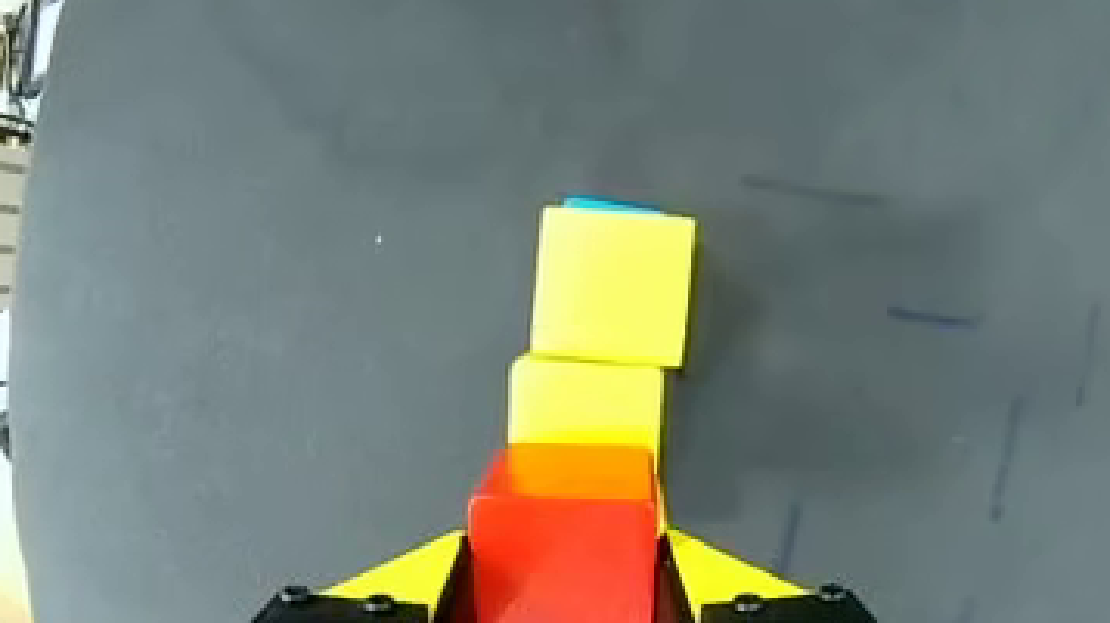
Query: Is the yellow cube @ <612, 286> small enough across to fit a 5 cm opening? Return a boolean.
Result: True
